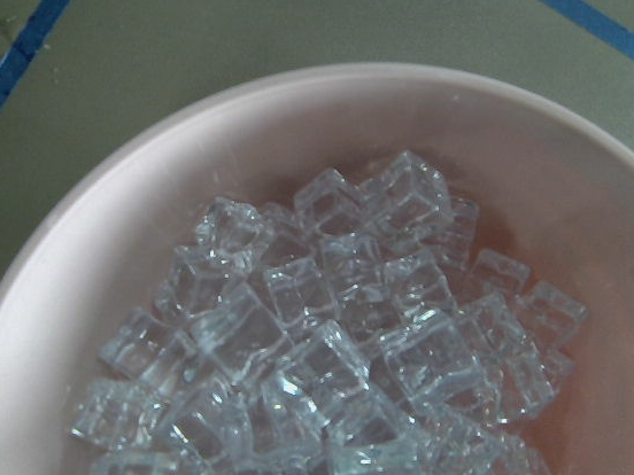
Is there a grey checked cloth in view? no
Does this frame include the ice? yes
